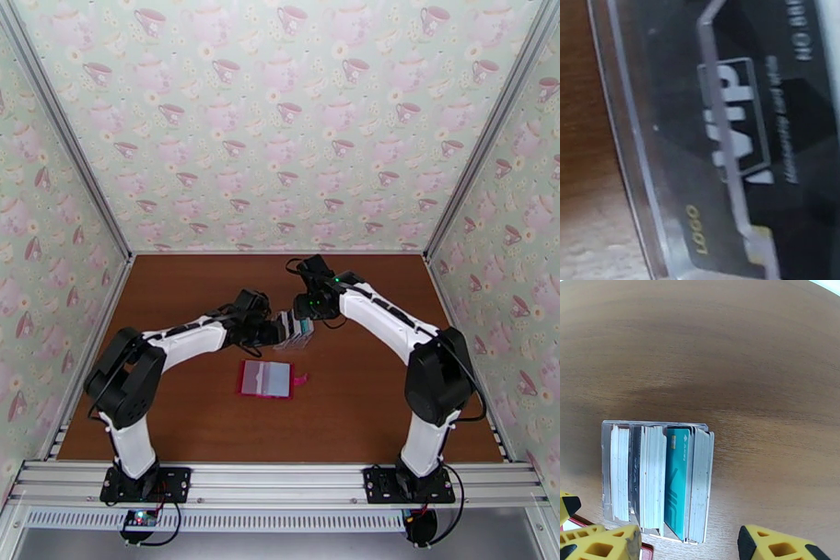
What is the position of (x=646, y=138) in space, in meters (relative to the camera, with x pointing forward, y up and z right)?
(0.127, 0.000, -0.015)

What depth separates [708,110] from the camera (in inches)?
4.24

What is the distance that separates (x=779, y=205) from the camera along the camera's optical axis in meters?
0.102

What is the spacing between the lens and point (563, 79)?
0.398 feet

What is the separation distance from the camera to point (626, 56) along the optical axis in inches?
4.77

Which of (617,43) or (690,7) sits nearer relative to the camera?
(690,7)

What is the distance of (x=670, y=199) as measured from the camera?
0.424 ft

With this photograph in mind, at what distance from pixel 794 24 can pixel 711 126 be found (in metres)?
0.031

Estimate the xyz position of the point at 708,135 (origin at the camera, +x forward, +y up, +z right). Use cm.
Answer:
(11.0, 0.1, 0.2)

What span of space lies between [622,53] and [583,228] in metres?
0.050

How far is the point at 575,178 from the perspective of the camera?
0.126 m

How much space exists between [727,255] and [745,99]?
4.3cm

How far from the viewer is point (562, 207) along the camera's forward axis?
4.92 inches

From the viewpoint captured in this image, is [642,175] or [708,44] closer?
[708,44]

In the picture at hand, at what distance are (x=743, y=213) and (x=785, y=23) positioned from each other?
0.149 feet

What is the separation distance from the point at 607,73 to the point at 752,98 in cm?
4.6

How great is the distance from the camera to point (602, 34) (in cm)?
12.2

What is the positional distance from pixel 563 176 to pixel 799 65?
7.1 cm

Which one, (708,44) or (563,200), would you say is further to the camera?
(563,200)

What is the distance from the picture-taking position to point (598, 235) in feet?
0.426

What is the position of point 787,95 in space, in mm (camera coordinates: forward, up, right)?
(94, 9, 18)
